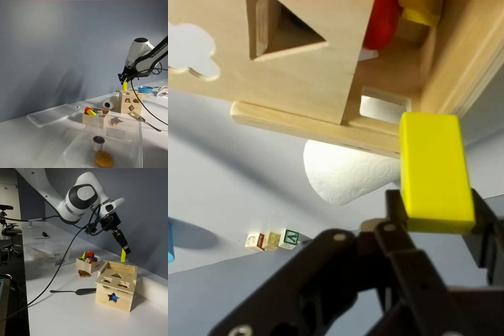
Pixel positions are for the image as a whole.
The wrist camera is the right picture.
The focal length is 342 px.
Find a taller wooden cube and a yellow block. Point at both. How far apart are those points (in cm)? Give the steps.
Taller wooden cube: at (298, 70), depth: about 19.9 cm
Yellow block: at (436, 163), depth: about 16.5 cm
Offset across the image: about 9.2 cm
Depth offset = 19.9 - 16.5 = 3.4 cm
Total distance = sqrt(offset across the image^2 + depth offset^2) = sqrt(9.2^2 + 3.4^2) = 9.8 cm
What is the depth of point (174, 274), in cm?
101.0
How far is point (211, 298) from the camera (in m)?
0.840
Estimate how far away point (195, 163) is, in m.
0.533
